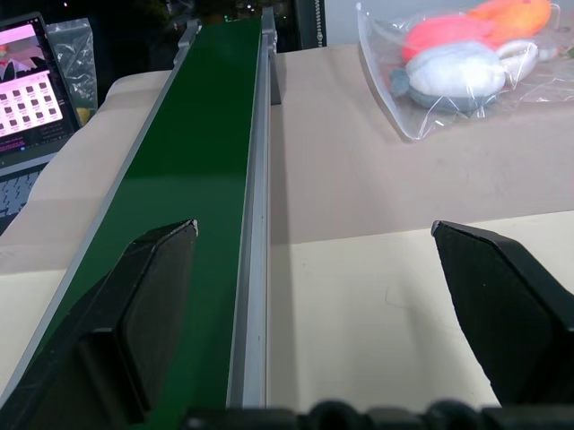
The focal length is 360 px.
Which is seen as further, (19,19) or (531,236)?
(19,19)

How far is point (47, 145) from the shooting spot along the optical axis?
549 mm

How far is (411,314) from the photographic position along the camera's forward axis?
0.616 ft

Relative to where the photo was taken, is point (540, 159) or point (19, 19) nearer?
point (540, 159)

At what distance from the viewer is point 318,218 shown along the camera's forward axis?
10.15 inches

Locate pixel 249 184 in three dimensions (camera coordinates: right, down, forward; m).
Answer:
(-0.020, -0.017, 0.190)

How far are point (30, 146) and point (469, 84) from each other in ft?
2.020

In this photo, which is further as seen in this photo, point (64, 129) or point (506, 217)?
point (64, 129)

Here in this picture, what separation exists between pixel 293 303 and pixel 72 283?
0.113 m

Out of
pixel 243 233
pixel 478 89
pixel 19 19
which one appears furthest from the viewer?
pixel 19 19

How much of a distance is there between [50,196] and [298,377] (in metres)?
0.298

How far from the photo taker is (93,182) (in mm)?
340

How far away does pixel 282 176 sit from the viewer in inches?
11.93

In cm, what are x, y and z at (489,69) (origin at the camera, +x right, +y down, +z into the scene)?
(17.9, -12.9, 30.9)

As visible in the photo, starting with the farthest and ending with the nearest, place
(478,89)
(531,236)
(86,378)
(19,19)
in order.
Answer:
(19,19), (478,89), (531,236), (86,378)

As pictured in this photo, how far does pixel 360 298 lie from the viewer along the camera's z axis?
0.200 m

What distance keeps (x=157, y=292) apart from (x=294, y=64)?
493mm

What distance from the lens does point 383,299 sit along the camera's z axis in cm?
19.7

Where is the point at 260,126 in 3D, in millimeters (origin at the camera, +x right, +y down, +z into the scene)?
(-18, -61, 243)

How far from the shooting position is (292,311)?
0.200 metres

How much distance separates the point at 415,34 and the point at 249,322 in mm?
403

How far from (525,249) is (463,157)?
238mm

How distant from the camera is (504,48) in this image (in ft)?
1.066
